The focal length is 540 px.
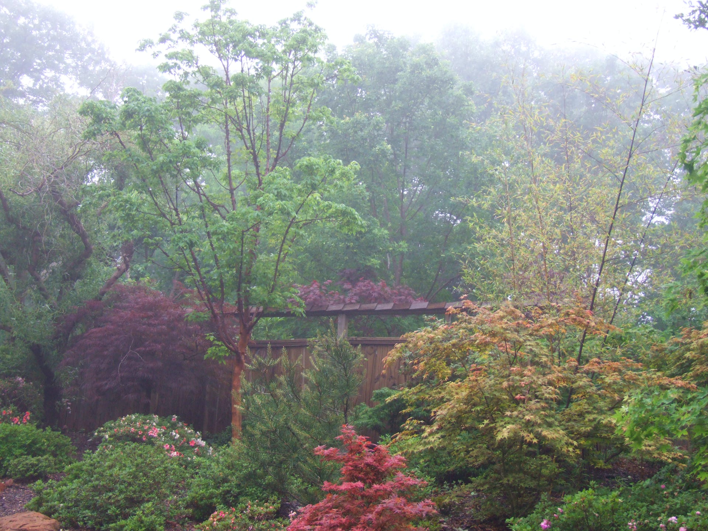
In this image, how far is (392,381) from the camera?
25.2 feet

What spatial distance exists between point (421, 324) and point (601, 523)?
7.96 metres

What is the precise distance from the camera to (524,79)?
6734 millimetres

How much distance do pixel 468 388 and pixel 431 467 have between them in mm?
1601

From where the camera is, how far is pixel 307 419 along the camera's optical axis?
4.71 meters

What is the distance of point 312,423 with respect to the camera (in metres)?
4.72

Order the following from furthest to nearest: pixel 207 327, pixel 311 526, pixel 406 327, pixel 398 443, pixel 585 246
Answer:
pixel 406 327, pixel 207 327, pixel 585 246, pixel 398 443, pixel 311 526

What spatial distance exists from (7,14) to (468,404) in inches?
1105

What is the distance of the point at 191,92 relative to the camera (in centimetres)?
796

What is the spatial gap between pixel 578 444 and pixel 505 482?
1.92 ft

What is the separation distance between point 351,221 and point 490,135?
706 cm

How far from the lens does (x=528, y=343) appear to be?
3.99 metres

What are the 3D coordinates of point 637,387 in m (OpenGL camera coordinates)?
(1.98, -0.85, -3.78)

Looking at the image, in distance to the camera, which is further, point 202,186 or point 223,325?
point 202,186

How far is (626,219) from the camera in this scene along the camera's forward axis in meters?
6.68

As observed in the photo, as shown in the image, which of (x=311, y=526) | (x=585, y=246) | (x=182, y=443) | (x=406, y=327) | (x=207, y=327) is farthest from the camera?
(x=406, y=327)

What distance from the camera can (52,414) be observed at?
9.32 meters

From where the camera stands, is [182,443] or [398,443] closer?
[398,443]

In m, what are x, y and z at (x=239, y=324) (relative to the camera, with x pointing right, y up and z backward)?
(-1.85, -0.95, -8.72)

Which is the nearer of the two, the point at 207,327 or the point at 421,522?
the point at 421,522

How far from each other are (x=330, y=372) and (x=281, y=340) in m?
4.95

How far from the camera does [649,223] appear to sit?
5.14m

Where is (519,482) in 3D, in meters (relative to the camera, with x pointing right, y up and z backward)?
(1.18, -1.55, -3.87)
